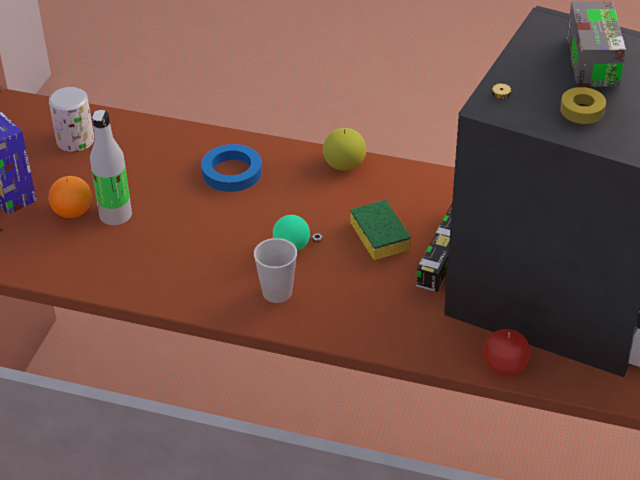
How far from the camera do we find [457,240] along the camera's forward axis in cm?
214.5

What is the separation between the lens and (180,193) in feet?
8.251

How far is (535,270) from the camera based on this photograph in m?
2.106

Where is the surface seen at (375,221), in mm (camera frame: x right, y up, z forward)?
(100, 33, 2399)

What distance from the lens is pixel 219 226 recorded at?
2445 mm

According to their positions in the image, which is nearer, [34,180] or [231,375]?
[34,180]

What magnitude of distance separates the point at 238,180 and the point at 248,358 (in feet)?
2.493

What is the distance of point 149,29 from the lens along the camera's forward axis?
4.182m

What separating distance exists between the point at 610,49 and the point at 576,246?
30.2cm

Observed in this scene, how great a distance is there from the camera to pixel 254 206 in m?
2.485

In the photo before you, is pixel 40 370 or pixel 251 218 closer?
pixel 251 218

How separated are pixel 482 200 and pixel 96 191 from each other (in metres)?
0.745

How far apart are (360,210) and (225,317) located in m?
0.335

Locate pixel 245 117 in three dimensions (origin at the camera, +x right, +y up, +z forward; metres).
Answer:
(-0.216, 0.355, 3.842)

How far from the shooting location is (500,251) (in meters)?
2.116

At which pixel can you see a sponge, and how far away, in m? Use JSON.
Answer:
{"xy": [380, 229], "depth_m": 2.383}

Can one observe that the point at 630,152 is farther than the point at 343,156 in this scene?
No

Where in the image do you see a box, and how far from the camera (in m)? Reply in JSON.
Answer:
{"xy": [595, 44], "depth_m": 1.993}

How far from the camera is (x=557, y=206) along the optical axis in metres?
2.002
